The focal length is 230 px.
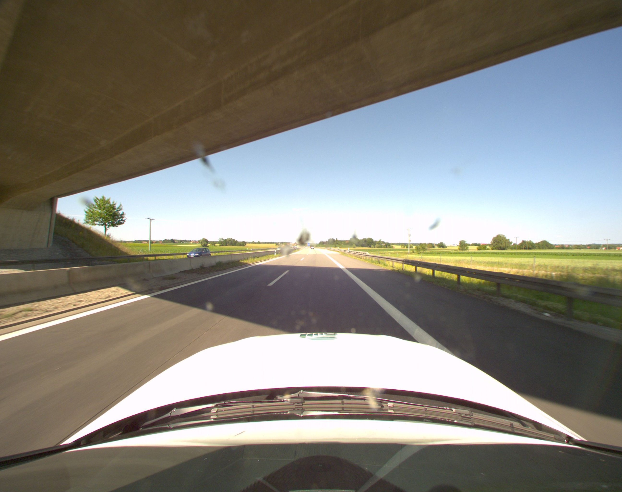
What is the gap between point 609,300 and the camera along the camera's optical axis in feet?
13.4

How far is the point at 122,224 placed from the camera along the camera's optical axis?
35199mm

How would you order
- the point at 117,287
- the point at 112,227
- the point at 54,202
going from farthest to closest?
the point at 112,227 > the point at 54,202 > the point at 117,287

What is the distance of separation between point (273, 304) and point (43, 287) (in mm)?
6805

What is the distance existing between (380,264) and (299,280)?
9.36 meters

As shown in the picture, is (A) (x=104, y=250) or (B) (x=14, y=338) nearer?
(B) (x=14, y=338)

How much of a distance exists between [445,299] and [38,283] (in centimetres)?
1154

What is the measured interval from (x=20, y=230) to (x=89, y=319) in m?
28.3

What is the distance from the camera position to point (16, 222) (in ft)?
69.9

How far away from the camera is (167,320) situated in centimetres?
500

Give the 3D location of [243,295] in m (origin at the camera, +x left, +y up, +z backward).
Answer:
(2.35, -1.63, -7.61)

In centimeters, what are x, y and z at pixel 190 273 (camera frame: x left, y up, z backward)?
(717, -163, -1340)

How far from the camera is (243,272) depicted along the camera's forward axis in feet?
48.6

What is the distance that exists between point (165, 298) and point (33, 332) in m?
2.97

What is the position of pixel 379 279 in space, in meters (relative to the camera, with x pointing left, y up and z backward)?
(-2.95, -1.56, -10.61)

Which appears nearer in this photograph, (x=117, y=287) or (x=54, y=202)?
(x=117, y=287)

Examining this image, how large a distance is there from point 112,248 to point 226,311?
1412 inches

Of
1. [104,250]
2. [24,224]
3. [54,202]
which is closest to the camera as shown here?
[24,224]

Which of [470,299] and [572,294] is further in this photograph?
[470,299]

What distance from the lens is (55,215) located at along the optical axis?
24242 millimetres

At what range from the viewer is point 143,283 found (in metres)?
9.83

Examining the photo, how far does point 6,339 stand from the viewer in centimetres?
411

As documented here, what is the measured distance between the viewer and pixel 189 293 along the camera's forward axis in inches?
313
